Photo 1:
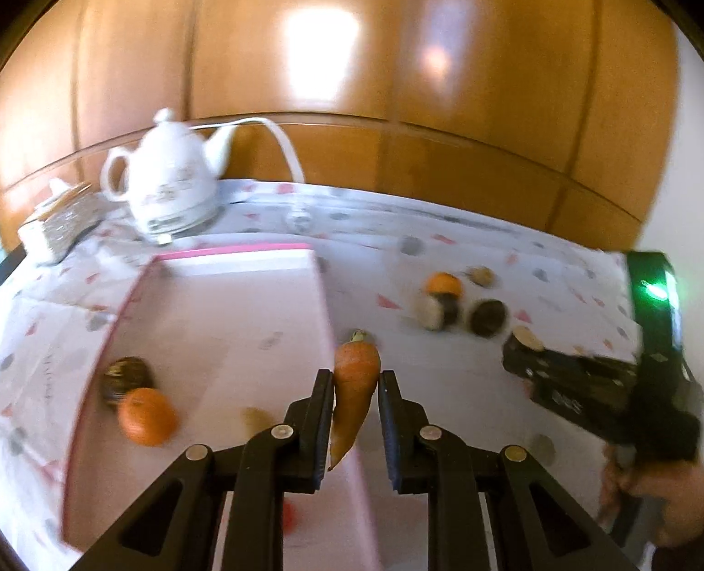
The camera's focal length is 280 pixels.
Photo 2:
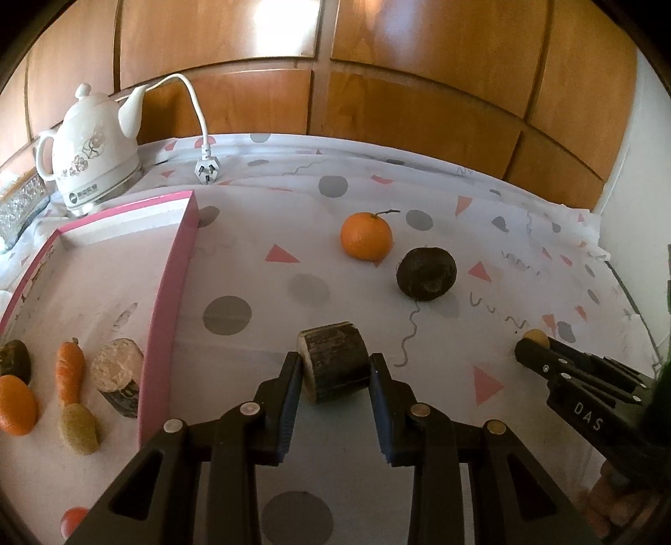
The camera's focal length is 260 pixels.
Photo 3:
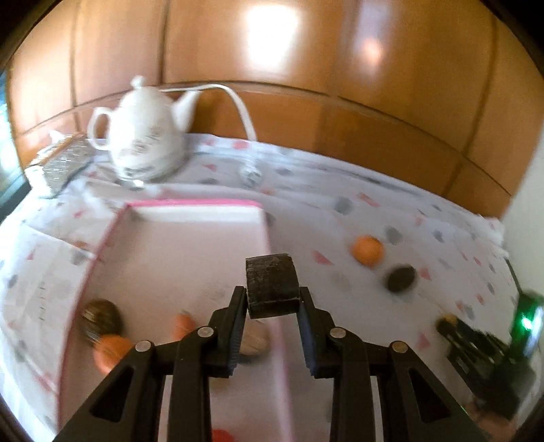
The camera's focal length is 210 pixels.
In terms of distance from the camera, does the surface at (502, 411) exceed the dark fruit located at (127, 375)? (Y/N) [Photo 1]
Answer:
Y.
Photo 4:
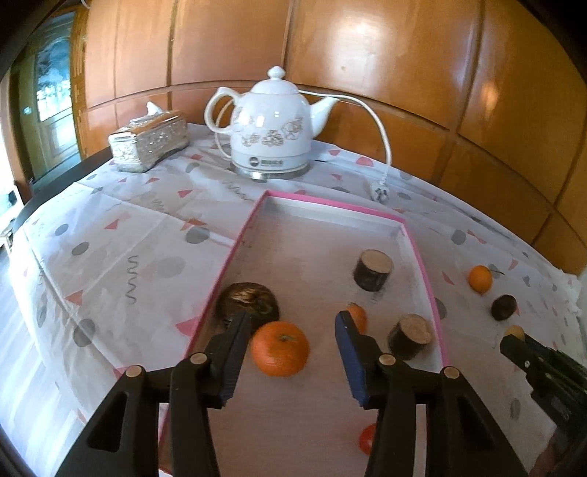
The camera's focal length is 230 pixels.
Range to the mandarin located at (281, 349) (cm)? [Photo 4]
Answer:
12.9 cm.
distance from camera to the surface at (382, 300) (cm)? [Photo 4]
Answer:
20.5 cm.
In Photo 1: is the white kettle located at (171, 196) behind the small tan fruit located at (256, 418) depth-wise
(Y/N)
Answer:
Y.
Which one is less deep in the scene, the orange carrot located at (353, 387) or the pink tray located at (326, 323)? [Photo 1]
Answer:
The orange carrot.
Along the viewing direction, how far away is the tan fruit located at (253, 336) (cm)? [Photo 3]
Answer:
14.5 cm.
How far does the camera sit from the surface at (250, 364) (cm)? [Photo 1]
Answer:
20.2 cm.
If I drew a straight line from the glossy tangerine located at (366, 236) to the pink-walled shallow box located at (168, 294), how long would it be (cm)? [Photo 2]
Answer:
13.9 cm.
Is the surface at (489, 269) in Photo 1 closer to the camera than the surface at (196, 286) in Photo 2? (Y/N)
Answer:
N.
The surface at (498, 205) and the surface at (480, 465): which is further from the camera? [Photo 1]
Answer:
The surface at (498, 205).
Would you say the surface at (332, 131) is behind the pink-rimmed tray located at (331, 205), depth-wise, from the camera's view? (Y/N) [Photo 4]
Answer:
Y.
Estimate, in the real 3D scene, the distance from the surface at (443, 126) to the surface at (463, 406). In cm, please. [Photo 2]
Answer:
42.2 cm.
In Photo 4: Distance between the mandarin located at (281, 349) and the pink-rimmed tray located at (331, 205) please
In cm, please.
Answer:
19.8 cm.
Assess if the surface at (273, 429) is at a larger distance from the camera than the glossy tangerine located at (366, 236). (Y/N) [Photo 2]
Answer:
N.
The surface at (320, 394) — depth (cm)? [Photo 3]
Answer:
13.5 cm.
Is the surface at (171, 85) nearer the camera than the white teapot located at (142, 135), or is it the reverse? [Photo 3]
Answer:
The white teapot located at (142, 135).
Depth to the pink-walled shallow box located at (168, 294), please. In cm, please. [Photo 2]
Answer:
12.3 cm.
